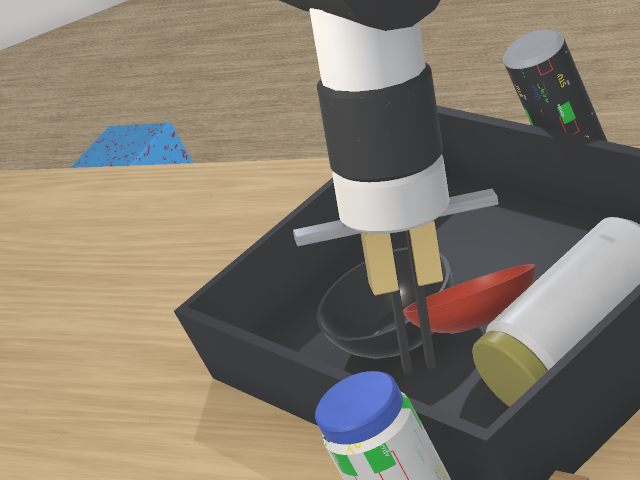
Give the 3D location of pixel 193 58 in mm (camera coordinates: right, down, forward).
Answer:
(-287, -411, 4446)

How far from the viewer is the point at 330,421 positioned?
4.215 feet

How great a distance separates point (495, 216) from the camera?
1671 millimetres

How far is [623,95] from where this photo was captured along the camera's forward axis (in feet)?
11.478

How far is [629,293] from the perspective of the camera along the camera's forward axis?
1.410m

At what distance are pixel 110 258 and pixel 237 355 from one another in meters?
0.376

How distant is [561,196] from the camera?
164.0cm

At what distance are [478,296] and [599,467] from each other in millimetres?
153

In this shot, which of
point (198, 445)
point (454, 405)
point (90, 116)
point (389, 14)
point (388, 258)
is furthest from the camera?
point (90, 116)

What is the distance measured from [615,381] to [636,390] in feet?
0.076

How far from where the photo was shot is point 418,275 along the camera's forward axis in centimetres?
111.9

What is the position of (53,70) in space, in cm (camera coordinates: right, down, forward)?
(-64.5, -41.0, 474.8)

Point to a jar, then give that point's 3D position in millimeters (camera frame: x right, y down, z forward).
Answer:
(559, 309), at (170, 49, 1394)

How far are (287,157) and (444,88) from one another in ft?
1.103

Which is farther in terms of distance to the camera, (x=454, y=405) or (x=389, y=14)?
(x=454, y=405)

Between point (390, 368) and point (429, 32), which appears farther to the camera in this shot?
point (429, 32)

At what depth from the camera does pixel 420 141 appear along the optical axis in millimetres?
1069

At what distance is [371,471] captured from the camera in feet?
4.218
